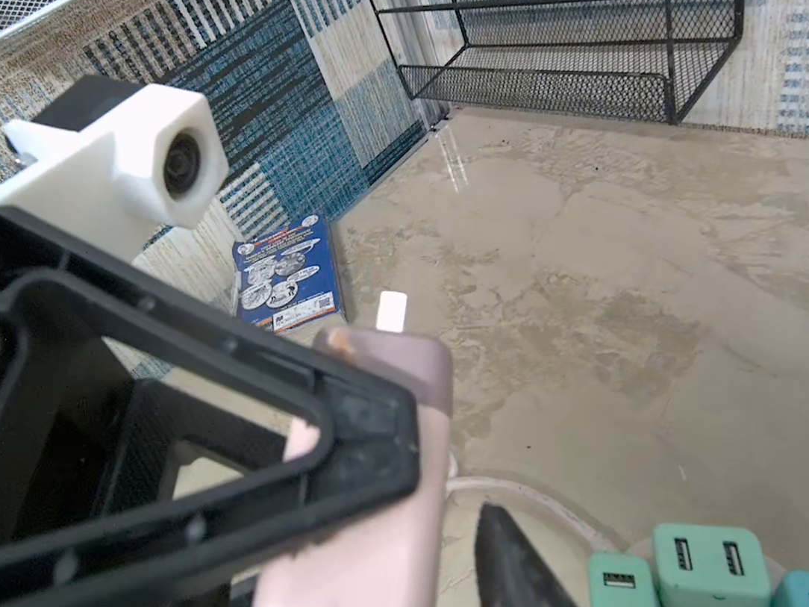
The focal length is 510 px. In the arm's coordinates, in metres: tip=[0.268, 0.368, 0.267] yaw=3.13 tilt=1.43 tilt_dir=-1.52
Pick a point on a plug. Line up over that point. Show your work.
Plug: at (714, 582)
Where the gripper would land: (349, 543)
Gap right in the picture ~ 0.088 m
Gap up in the picture ~ 0.046 m, ignoring height (the point only appears below the landing spot because of the viewpoint)
Picture right, in the arm's axes = (cos(yaw), sin(yaw)) = (cos(3.13), sin(3.13)) = (-1.000, 0.012)
Picture up, in the arm's axes = (-sin(yaw), cos(yaw)) = (-0.012, -1.000)
Move = gap right * picture right + gap up * picture up = 0.088 * (-1.000, 0.012) + 0.046 * (-0.012, -1.000) = (-0.089, -0.045) m
New position = tip + move = (0.268, 0.368) + (-0.089, -0.045) = (0.179, 0.323) m
Length of the move = sqrt((-0.089)**2 + (-0.045)**2) = 0.100 m
Lined up before the move (within 0.02 m)? 0.100 >= 0.02, so no
